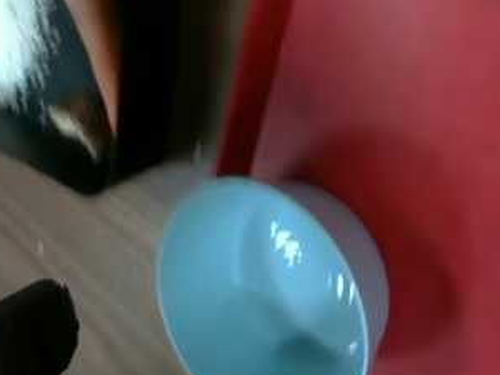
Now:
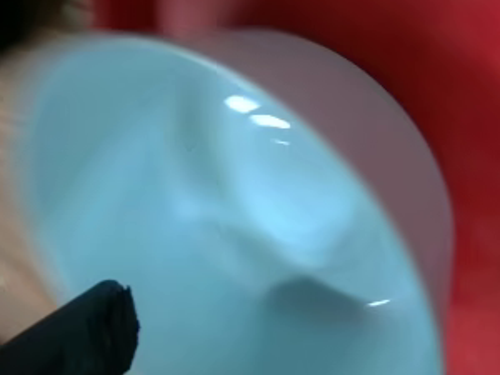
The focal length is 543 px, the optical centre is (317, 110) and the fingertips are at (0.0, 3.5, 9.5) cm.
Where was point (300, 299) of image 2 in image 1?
[298, 349]
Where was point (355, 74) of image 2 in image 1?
[352, 215]
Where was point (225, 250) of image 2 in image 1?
[257, 313]
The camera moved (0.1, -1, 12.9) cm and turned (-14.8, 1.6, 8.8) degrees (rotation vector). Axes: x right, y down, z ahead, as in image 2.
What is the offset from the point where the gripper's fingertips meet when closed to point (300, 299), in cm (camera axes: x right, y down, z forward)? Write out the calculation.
Match in image 1: (298, 349)
Lens distortion: small
With the camera's turn undone = (298, 349) rotated by (14.8, -1.6, -8.8) degrees = (309, 197)
Parallax in y = 197 - 299 = -102 px
Pixels from centre = 197 - 110 = 87 px
Depth = (focal length × move down - pixels from centre × move ahead) / parallax = (543 × (-1) - 87 × 12.9) / (-102) = (-543 - 1122.3) / (-102) = -1665.3 / (-102) = 16.3 cm
Right of the camera = (x - centre x) × depth / focal length = (300 - 317) × 16.3 / 543 = -0.5 cm
Down from the camera = (y - centre y) × depth / focal length = (299 - 110) × 16.3 / 543 = 5.7 cm
From the fingertips = (right, down, depth) - fingertips = (-0.5, 5.7, 16.3) - (0.0, 3.5, 9.5) = (-0.5, 2.2, 6.8) cm
Would the fingertips close on that exact spot? no
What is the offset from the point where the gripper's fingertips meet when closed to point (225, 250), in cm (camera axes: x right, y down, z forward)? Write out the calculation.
Match in image 1: (257, 313)
Lens distortion: small
With the camera's turn undone = (257, 313) rotated by (14.8, -1.6, -8.8) degrees = (265, 172)
Parallax in y = 172 - 250 = -78 px
Pixels from centre = 172 - 110 = 62 px
Depth = (focal length × move down - pixels from centre × move ahead) / parallax = (543 × (-1) - 62 × 12.9) / (-78) = (-543 - 799.8) / (-78) = -1342.8 / (-78) = 17.2 cm
Right of the camera = (x - centre x) × depth / focal length = (225 - 317) × 17.2 / 543 = -2.9 cm
Down from the camera = (y - centre y) × depth / focal length = (250 - 110) × 17.2 / 543 = 4.4 cm
From the fingertips = (right, down, depth) - fingertips = (-2.9, 4.4, 17.2) - (0.0, 3.5, 9.5) = (-2.9, 0.9, 7.7) cm
Would the fingertips close on that exact spot? no
